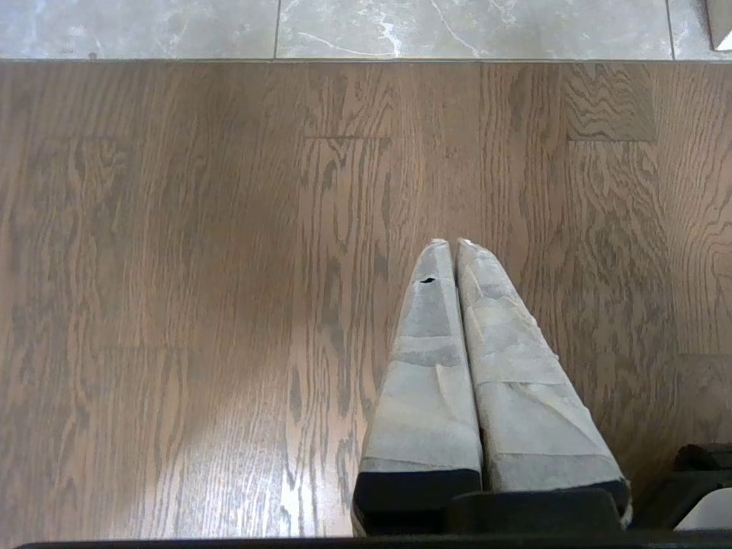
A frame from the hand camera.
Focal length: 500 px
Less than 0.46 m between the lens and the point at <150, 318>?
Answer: Nope
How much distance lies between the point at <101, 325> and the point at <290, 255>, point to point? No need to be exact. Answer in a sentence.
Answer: The distance of the point at <101, 325> from the point at <290, 255> is about 0.27 m.
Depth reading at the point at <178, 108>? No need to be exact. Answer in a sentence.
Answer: The camera's distance to the point at <178, 108> comes out to 0.78 m.
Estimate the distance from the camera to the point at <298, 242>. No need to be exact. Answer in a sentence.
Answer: The point at <298, 242> appears at a camera distance of 0.71 m.
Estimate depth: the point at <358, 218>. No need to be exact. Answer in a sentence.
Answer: The image puts the point at <358, 218> at a depth of 0.71 m.
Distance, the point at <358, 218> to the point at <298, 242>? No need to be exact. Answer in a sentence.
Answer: Measured in 3D, the distance from the point at <358, 218> to the point at <298, 242> is 0.09 m.
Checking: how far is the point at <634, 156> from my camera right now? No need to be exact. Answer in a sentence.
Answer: The point at <634, 156> appears at a camera distance of 0.69 m.
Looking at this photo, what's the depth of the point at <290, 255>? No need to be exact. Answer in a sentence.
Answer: Relative to the camera, the point at <290, 255> sits at a depth of 0.71 m.
